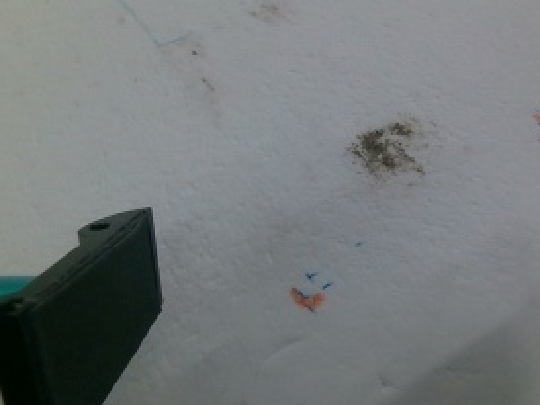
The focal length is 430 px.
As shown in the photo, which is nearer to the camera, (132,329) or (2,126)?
(132,329)

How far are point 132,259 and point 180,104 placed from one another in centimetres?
7.8

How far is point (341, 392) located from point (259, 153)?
0.245 feet

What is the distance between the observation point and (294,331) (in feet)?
0.37

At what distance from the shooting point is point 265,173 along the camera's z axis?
13.5cm

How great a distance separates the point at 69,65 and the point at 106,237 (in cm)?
10.3

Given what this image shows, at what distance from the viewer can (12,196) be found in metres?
0.14

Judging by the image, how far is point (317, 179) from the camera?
13.3cm

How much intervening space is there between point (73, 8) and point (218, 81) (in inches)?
2.65

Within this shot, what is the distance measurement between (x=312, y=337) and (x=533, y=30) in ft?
0.48

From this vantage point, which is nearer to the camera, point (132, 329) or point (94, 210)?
point (132, 329)

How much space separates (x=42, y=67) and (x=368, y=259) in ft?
0.43

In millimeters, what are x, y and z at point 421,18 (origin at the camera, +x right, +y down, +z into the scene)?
(60, -73, 162)

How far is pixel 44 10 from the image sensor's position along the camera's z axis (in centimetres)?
17.1

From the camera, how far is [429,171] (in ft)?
0.43

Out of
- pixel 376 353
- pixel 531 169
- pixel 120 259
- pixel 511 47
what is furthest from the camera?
pixel 511 47

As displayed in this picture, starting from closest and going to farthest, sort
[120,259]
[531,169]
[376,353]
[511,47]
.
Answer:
[120,259] → [376,353] → [531,169] → [511,47]

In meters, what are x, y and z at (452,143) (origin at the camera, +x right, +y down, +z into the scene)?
(0.061, -0.020, 0.136)

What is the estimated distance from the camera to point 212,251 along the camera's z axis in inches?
4.92

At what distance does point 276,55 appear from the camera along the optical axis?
0.513 ft

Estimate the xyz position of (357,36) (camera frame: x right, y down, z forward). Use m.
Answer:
(0.033, -0.063, 0.159)

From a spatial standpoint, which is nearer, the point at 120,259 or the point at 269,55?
the point at 120,259

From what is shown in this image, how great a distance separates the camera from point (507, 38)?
15.6 cm
